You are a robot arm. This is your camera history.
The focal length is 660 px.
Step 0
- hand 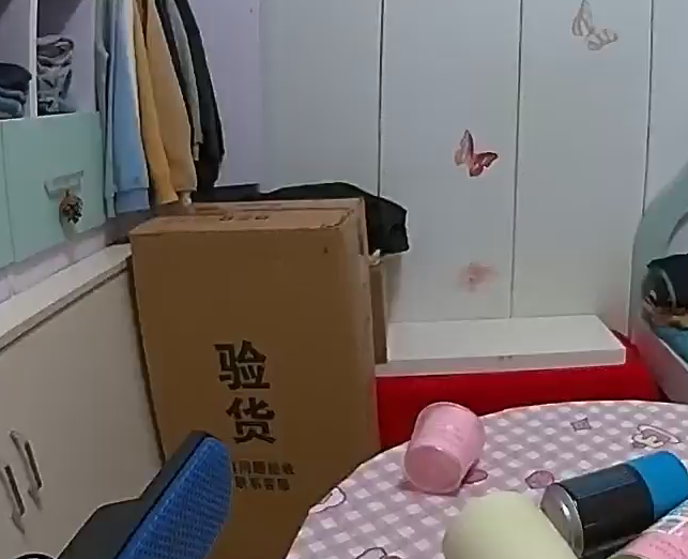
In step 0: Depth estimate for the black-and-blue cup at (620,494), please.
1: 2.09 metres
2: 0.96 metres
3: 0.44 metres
3: 0.44 metres
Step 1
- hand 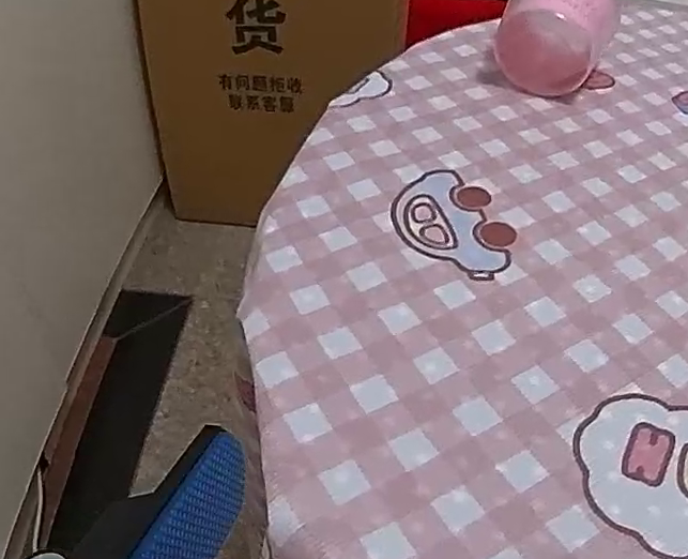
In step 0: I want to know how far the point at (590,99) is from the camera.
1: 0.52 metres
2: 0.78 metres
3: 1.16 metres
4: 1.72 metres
4: 1.72 metres
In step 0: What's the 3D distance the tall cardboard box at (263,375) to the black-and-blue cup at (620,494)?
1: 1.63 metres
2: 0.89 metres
2: 0.89 metres
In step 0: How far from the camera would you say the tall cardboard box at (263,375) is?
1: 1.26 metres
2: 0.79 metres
1: 1.26 metres
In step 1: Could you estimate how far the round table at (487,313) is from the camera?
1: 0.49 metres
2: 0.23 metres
2: 0.23 metres
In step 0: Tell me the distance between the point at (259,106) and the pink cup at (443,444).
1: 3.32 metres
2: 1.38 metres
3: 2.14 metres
2: 1.38 metres
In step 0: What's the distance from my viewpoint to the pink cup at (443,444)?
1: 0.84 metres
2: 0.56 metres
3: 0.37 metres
2: 0.56 metres
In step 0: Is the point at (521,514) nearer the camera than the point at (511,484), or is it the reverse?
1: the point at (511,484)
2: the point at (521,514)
2: the point at (521,514)
